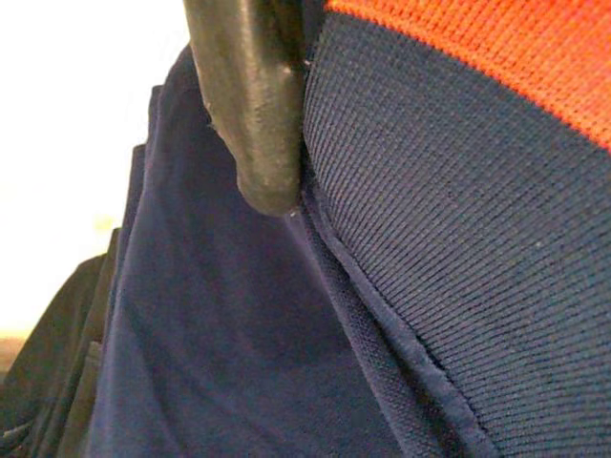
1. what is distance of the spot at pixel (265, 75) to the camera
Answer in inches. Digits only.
2.4
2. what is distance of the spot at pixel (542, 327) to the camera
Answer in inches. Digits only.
2.2
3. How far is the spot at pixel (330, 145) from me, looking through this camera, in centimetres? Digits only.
6.3
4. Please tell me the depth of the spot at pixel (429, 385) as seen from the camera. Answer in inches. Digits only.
2.7
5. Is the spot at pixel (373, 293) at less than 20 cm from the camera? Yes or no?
yes
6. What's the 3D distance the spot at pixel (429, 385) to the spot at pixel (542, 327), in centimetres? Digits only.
2.2
